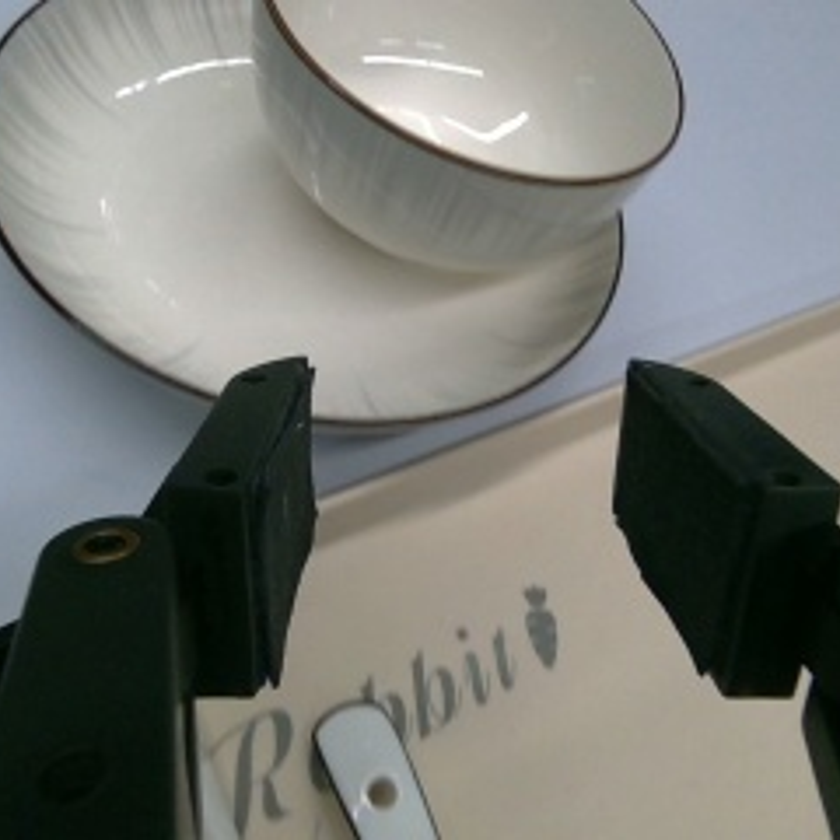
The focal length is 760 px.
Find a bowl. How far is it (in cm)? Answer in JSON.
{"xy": [470, 117], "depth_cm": 23.6}
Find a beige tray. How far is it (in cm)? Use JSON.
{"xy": [572, 736], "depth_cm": 17.9}
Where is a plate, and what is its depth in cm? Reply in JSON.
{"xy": [162, 229], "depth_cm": 21.5}
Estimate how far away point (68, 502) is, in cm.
17.7
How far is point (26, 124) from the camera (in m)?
0.203
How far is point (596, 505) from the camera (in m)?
0.212
